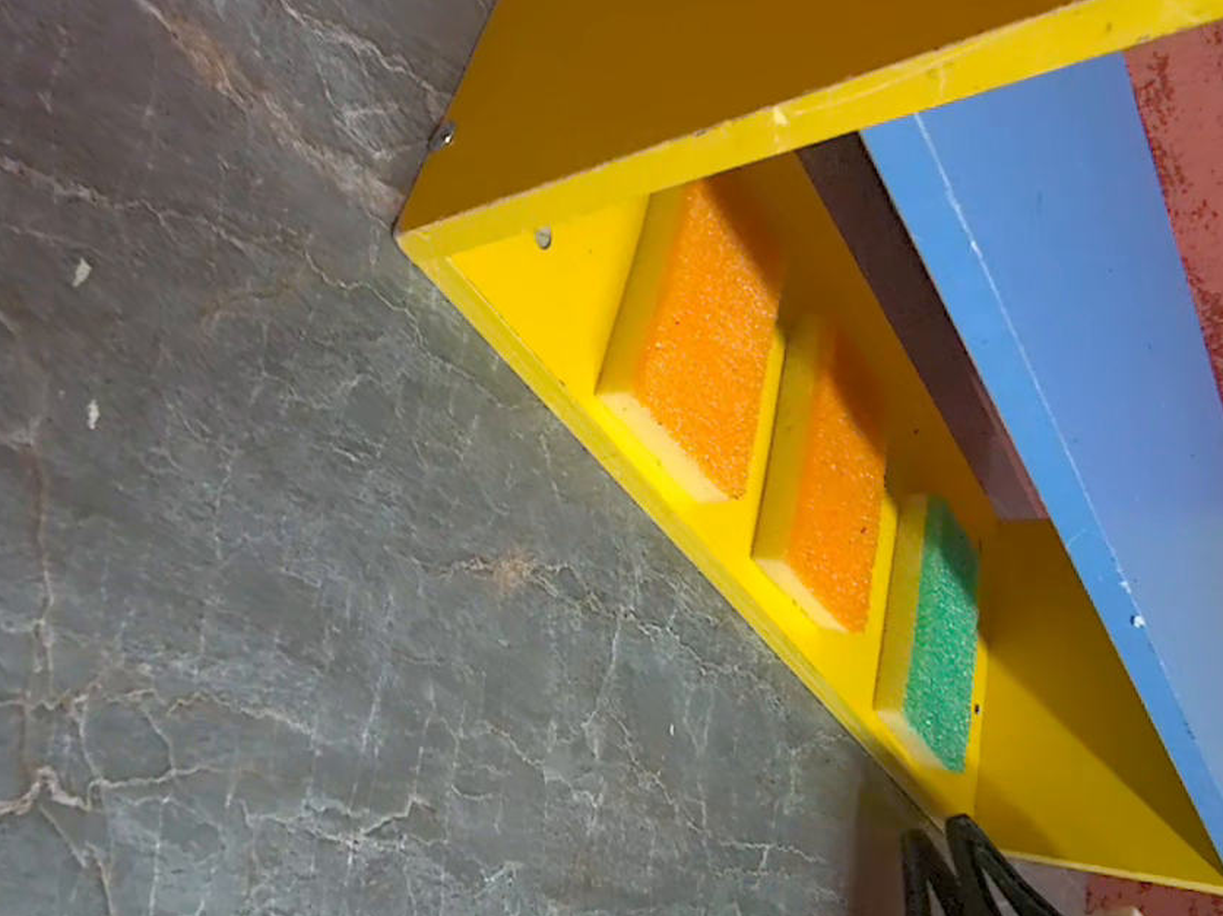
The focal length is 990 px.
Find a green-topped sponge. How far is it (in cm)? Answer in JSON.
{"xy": [928, 677], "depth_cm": 48.3}
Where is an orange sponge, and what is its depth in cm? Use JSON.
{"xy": [694, 336], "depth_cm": 34.6}
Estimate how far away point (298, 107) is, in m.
0.266
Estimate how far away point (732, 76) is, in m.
0.219
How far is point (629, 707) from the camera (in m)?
0.353
